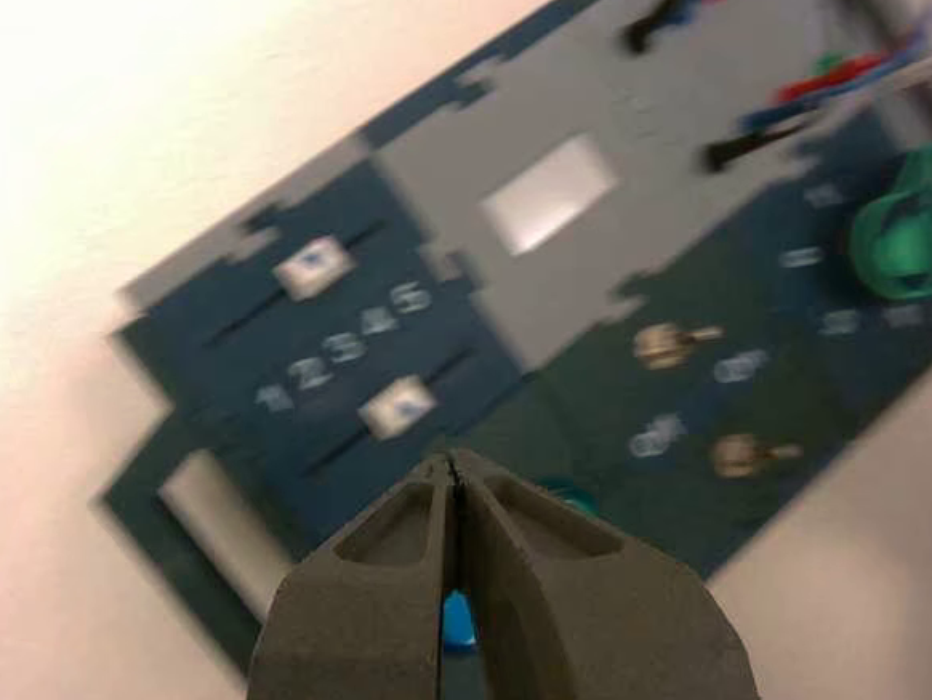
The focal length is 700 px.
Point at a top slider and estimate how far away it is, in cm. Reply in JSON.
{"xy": [313, 265], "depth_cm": 24.2}
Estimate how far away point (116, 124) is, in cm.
31.4
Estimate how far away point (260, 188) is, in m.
0.324
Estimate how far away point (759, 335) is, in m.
0.274
